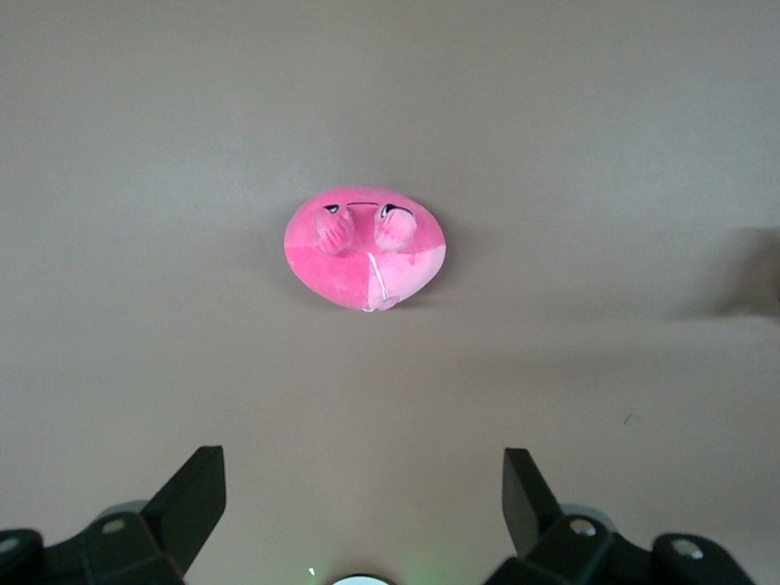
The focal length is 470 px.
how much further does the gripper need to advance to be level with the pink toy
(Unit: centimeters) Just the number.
34.6
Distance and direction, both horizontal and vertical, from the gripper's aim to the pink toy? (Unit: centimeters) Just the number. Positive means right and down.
(-2.2, -8.6)
